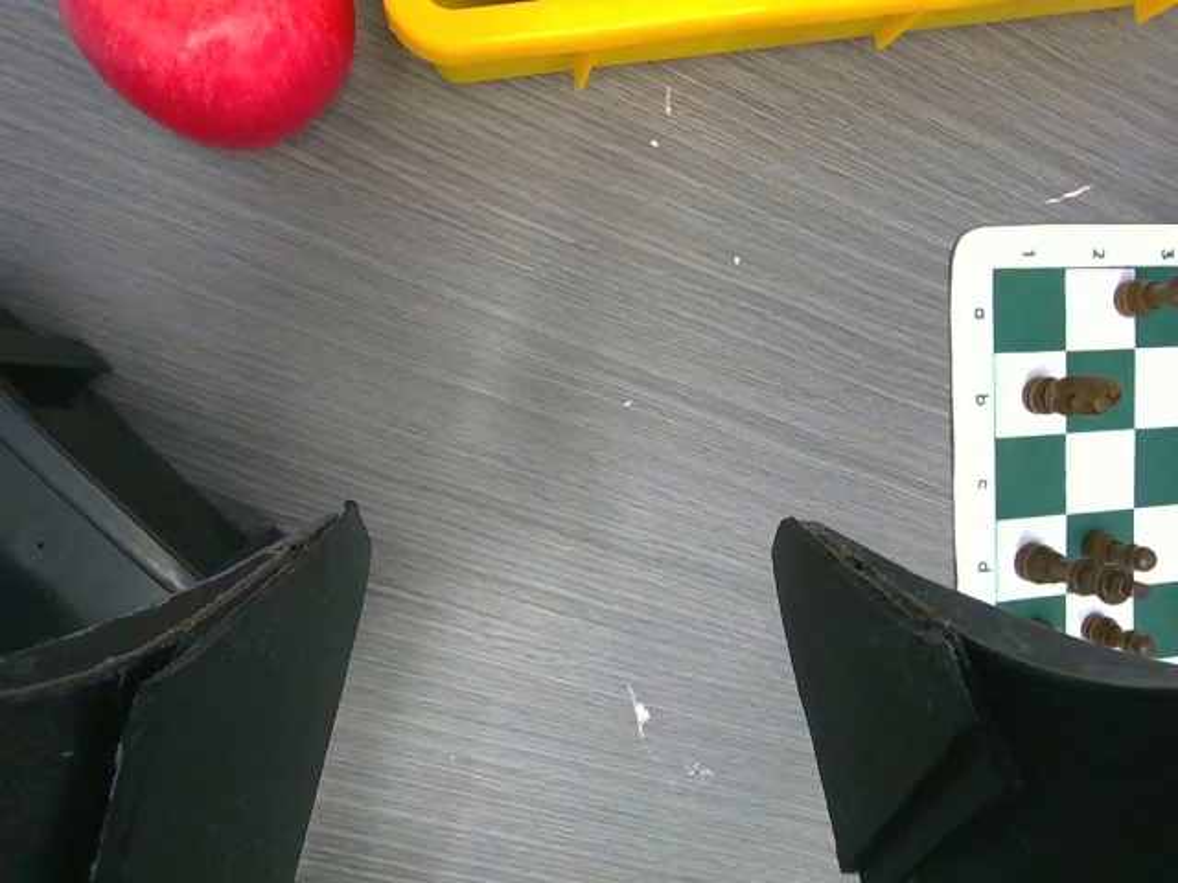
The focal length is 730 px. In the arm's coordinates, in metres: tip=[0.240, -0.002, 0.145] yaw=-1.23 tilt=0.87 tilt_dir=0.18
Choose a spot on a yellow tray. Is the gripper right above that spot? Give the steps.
Yellow tray: at (475, 41)
Where the gripper would land: (514, 483)
Offset right in the picture ≈ -0.017 m
Offset up in the picture ≈ 0.135 m
Picture right, in the arm's axes = (cos(yaw), sin(yaw)) = (cos(-1.23), sin(-1.23)) = (0.334, -0.942)
Picture up, in the arm's axes = (-sin(yaw), cos(yaw)) = (0.942, 0.334)
Move = offset right × picture right + offset up × picture up = -0.017 × (0.334, -0.942) + 0.135 × (0.942, 0.334) = (0.121, 0.061) m
Goal = tip + move = (0.240, -0.002) + (0.121, 0.061) = (0.361, 0.059) m
Length of the move = √(0.121² + 0.061²) = 0.136 m
Lined up (within 0.02 m)? 0.136 ≥ 0.02, so no
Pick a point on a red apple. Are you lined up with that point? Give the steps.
Red apple: at (234, 74)
Where the gripper would land: (514, 483)
Offset right in the picture ≈ -0.084 m
Offset up in the picture ≈ 0.120 m
Picture right, in the arm's axes = (cos(yaw), sin(yaw)) = (cos(-1.23), sin(-1.23)) = (0.334, -0.942)
Picture up, in the arm's axes = (-sin(yaw), cos(yaw)) = (0.942, 0.334)
Move = offset right × picture right + offset up × picture up = -0.084 × (0.334, -0.942) + 0.120 × (0.942, 0.334) = (0.085, 0.119) m
Goal = tip + move = (0.240, -0.002) + (0.085, 0.119) = (0.325, 0.117) m
Length of the move = √(0.085² + 0.119²) = 0.146 m
Lined up (within 0.02 m)? 0.146 ≥ 0.02, so no
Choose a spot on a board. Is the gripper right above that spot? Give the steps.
Board: at (1050, 479)
Where the gripper would land: (514, 483)
Offset right in the picture ≈ 0.239 m
Offset up in the picture ≈ -0.001 m
Picture right, in the arm's axes = (cos(yaw), sin(yaw)) = (cos(-1.23), sin(-1.23)) = (0.334, -0.942)
Picture up, in the arm's axes = (-sin(yaw), cos(yaw)) = (0.942, 0.334)
Move = offset right × picture right + offset up × picture up = 0.239 × (0.334, -0.942) + (-0.001) × (0.942, 0.334) = (0.079, -0.225) m
Goal = tip + move = (0.240, -0.002) + (0.079, -0.225) = (0.319, -0.227) m
Length of the move = √(0.079² + (-0.225)²) = 0.238 m
Lined up (within 0.02 m)? 0.238 ≥ 0.02, so no
